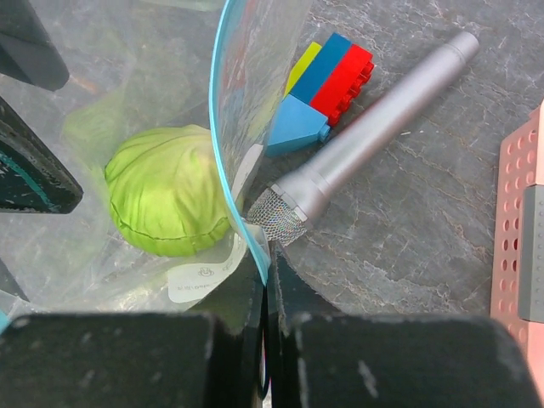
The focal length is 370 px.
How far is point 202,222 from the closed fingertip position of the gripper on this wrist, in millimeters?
99

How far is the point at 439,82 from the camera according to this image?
0.961 ft

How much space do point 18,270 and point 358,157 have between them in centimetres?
31.7

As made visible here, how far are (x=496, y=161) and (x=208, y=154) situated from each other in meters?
0.23

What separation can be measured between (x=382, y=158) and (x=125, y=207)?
207mm

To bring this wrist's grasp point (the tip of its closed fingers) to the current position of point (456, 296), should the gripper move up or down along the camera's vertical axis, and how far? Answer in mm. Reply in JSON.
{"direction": "down", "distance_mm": 56}

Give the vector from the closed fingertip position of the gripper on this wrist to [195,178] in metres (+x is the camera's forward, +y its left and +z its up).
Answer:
(0.084, 0.047, 0.034)

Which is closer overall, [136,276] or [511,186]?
[511,186]

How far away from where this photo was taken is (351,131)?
0.29 meters

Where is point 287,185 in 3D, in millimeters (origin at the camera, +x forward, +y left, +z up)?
(283, -12, 14)

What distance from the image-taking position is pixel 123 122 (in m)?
0.34

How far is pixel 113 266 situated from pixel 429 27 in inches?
13.82

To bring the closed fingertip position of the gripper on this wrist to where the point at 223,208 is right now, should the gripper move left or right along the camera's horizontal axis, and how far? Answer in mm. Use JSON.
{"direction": "left", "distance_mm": 30}

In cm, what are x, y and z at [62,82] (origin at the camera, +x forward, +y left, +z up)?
(17.4, 10.0, 5.8)

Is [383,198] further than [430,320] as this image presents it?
Yes

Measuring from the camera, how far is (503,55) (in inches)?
12.37

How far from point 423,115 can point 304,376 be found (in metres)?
0.32

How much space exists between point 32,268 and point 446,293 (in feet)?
1.18

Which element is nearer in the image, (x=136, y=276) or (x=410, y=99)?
(x=410, y=99)

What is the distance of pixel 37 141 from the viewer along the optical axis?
0.11 metres

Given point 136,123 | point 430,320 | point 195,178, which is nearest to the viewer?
point 430,320

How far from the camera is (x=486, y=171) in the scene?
30.1cm

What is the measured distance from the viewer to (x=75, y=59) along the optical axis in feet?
1.18

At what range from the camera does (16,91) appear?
0.36 metres

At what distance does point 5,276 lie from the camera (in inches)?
13.04

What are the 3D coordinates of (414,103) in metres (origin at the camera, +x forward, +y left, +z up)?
(0.288, -0.112, 0.079)

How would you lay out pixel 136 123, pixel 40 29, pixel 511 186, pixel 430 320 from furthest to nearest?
pixel 136 123
pixel 511 186
pixel 40 29
pixel 430 320
